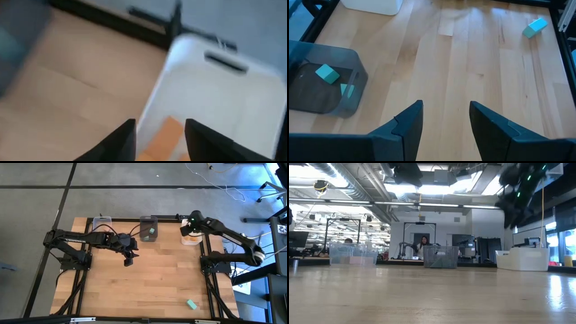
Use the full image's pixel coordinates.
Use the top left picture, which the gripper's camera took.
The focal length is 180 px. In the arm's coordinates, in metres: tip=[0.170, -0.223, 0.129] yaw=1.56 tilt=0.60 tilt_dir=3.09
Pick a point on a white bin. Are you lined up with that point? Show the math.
White bin: pixel (226, 105)
Going straight down, the gripper lands at: (146, 137)
Offset right in the picture ≈ 0.119 m
Offset up in the picture ≈ 0.047 m
Picture right, in the arm's axes = (cos(yaw), sin(yaw)) = (cos(1.56), sin(1.56)) = (0.011, 1.000)
Picture up, in the arm's axes = (-sin(yaw), cos(yaw)) = (-1.000, 0.011)
Move = offset right × picture right + offset up × picture up = 0.119 × (0.011, 1.000) + 0.047 × (-1.000, 0.011) = (-0.046, 0.120) m
New position = tip + move = (0.170, -0.223) + (-0.046, 0.120) = (0.124, -0.103) m
Distance to move = √((-0.046)² + 0.120²) = 0.129 m
Lined up (within 0.02 m)? 0.129 ≥ 0.02, so no
